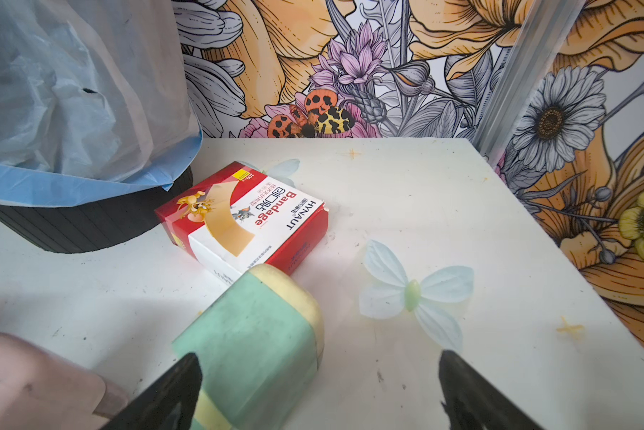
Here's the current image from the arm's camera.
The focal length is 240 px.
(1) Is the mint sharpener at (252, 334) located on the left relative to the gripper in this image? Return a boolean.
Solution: true
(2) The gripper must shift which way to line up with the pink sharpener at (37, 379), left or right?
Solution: left
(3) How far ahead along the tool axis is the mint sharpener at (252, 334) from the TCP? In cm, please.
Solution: 1.8
